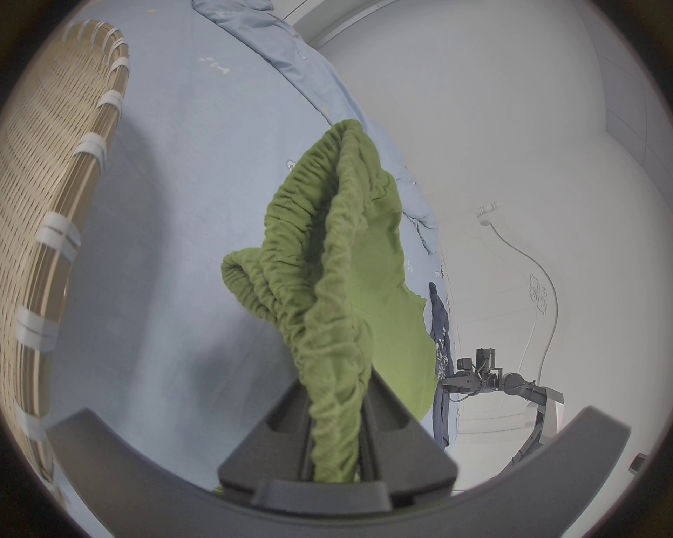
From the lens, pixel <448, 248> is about 115.6 centimeters away.
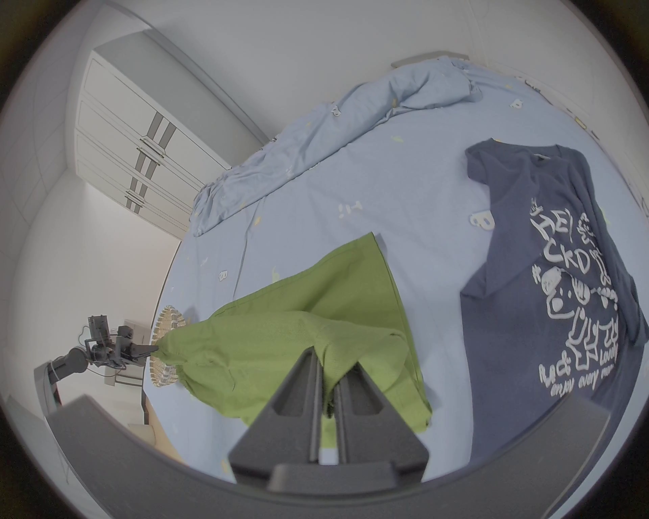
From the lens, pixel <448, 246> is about 20.1 centimeters away.
